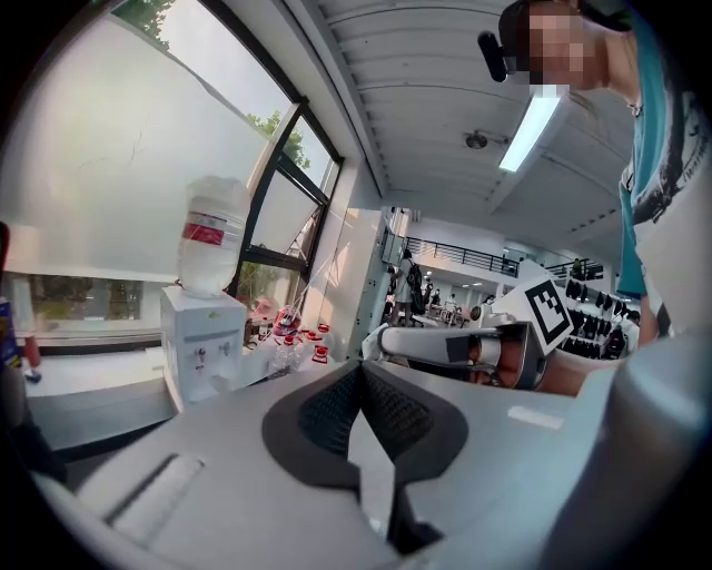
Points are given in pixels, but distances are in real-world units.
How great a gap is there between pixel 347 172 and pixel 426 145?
1.020 meters

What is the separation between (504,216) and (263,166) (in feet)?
11.934

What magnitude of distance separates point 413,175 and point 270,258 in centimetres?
235.5

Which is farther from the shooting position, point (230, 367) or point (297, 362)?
point (297, 362)

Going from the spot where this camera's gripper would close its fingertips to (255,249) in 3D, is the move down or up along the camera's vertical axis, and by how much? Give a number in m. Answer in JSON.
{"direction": "up", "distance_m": 0.307}

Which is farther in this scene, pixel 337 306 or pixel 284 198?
pixel 337 306

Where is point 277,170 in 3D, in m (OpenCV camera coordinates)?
(-0.678, -0.948, 1.195)

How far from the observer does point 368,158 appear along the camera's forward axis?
1.944m

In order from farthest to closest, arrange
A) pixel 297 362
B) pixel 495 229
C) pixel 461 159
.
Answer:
pixel 495 229 > pixel 461 159 > pixel 297 362

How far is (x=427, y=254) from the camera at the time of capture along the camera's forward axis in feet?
23.411

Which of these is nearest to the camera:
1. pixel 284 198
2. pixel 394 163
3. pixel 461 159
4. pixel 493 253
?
pixel 284 198

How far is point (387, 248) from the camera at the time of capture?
2214 millimetres

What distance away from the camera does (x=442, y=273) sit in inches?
265.58

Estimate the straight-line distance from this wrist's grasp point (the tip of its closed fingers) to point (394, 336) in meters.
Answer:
0.045

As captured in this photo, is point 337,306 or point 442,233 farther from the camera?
point 442,233

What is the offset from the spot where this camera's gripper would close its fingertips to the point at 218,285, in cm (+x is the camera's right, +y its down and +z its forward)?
(-52.4, -4.3, 41.2)

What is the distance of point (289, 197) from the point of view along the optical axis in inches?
57.11

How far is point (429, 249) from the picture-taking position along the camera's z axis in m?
7.139

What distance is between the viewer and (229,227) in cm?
51.6

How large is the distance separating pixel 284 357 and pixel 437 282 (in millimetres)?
6854

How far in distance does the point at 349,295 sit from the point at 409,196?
2.257m

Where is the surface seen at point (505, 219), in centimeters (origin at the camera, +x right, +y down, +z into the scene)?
(267.6, -113.8, 236.3)

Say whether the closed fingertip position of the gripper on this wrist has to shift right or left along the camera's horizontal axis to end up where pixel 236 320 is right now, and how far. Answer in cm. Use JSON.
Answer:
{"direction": "left", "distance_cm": 50.2}

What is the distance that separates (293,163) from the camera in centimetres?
124.2

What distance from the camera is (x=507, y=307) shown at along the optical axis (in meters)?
0.141

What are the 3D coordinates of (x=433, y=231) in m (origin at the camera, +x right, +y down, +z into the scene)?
(3.301, -2.259, 6.824)

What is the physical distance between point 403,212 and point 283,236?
585.6 centimetres
